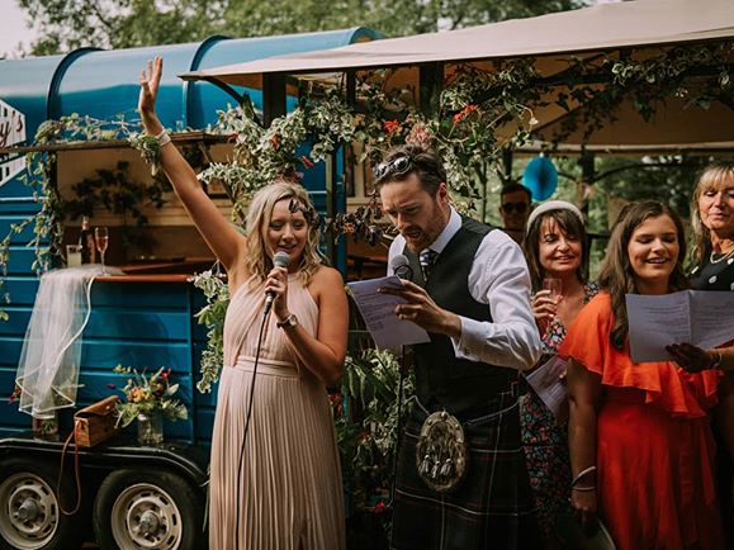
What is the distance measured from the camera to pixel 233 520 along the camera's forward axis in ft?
11.3

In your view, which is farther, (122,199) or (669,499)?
(122,199)

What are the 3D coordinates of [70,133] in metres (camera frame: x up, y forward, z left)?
(0.96, 5.67, 2.02)

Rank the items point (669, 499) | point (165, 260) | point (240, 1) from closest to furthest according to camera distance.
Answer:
point (669, 499)
point (165, 260)
point (240, 1)

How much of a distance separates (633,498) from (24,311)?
4158 millimetres

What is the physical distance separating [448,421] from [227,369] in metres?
1.06

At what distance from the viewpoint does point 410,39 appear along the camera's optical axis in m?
4.45

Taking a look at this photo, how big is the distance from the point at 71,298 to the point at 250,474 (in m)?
2.44

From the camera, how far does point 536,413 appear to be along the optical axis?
11.8ft

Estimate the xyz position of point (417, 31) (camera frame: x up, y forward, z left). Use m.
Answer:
(5.29, 18.14, -1.10)

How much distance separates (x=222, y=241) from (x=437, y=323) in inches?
50.6

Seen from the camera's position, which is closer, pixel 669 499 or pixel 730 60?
pixel 669 499

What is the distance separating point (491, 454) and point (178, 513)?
2.56 metres

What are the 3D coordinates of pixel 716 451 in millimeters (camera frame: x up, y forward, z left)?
(-754, 3588, -1492)

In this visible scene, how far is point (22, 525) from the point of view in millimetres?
5274

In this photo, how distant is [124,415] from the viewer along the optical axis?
5.01m

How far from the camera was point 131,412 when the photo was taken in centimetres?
500

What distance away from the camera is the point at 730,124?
23.5 ft

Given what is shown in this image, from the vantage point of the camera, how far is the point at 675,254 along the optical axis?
10.6 ft

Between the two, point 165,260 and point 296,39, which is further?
point 165,260

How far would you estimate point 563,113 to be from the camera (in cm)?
709

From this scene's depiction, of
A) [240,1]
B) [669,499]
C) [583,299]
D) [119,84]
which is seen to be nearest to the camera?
[669,499]

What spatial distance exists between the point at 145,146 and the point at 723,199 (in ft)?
8.19
